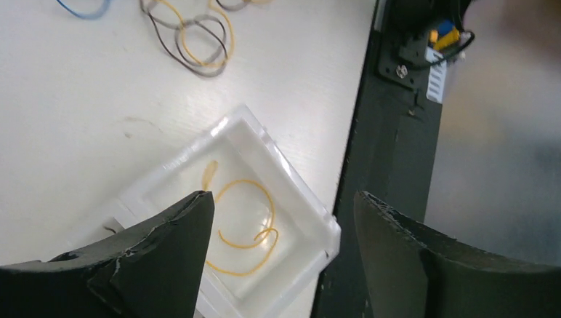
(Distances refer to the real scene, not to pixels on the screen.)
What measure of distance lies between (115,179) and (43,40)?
5.66 inches

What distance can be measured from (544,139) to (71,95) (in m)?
0.68

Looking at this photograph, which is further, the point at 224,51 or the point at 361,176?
the point at 361,176

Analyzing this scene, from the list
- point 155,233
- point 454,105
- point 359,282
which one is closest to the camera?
point 155,233

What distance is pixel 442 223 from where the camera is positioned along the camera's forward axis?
429mm

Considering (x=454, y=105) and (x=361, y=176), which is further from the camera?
(x=454, y=105)

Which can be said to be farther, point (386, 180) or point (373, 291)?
point (386, 180)

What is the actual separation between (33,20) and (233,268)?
0.30 m

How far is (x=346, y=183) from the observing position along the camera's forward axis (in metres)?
0.38

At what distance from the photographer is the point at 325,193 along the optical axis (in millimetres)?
374

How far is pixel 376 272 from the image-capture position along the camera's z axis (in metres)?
0.11

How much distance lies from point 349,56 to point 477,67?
23.0cm

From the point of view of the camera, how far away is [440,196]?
1.412 feet

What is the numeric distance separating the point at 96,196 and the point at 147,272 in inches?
10.20

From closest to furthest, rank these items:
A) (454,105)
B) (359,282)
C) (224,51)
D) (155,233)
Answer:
(155,233) → (224,51) → (359,282) → (454,105)

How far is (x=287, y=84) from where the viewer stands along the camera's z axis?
365 millimetres

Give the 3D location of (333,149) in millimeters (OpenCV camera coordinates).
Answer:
(64, -11, 380)

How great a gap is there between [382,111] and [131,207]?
0.32 metres

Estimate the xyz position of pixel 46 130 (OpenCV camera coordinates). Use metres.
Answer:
(-0.215, -0.026, 0.288)

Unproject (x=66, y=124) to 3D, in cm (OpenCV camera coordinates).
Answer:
(-20.0, -3.2, 29.3)

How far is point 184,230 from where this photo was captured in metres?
0.11

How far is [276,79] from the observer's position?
36.2 cm

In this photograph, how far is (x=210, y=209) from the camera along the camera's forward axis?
14.7 centimetres
